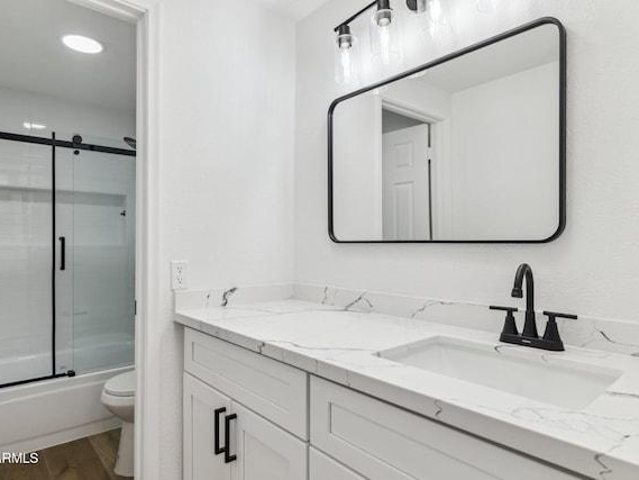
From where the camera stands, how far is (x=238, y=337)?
1.20 m

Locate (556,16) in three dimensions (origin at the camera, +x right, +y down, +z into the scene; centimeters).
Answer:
(67, -64, 110)

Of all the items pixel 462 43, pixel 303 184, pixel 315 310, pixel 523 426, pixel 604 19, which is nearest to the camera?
pixel 523 426

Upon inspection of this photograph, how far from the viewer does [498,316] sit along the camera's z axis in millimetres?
1200

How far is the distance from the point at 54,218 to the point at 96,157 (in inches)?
22.2

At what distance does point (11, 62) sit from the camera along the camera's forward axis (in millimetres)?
2337

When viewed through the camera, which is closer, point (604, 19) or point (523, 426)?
point (523, 426)

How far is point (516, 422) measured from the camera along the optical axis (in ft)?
1.96

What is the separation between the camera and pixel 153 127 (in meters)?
1.53

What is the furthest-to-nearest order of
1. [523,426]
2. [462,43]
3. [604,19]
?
1. [462,43]
2. [604,19]
3. [523,426]

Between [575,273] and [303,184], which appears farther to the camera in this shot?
[303,184]

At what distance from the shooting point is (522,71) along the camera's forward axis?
1.17 m

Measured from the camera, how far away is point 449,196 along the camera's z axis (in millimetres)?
1363

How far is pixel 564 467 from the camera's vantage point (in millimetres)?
545

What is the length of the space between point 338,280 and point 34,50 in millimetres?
2180

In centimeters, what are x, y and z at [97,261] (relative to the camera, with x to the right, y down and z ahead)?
(-180, 17, 308)

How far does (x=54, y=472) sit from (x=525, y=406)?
2.35m

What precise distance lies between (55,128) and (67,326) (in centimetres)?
152

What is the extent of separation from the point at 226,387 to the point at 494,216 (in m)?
1.05

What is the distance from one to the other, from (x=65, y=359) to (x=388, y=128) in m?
2.73

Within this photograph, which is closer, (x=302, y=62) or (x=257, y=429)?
(x=257, y=429)

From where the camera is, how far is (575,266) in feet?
3.46

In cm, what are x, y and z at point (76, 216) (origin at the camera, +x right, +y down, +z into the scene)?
(-191, -19, 301)
